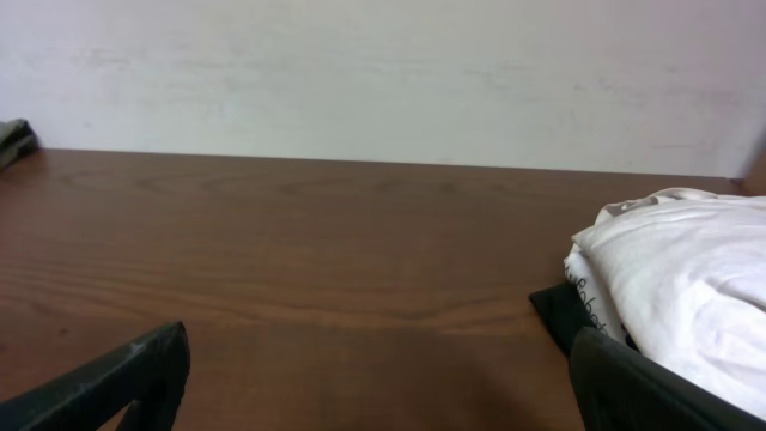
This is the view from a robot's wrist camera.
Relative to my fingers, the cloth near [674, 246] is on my right.
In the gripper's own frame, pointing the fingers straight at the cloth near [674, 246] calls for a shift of 7.2 inches right and 1.9 inches down.
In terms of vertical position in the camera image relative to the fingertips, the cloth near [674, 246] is further up.
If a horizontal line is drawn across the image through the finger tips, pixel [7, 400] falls below it.
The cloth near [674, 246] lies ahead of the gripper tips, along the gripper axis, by 5.5 inches.
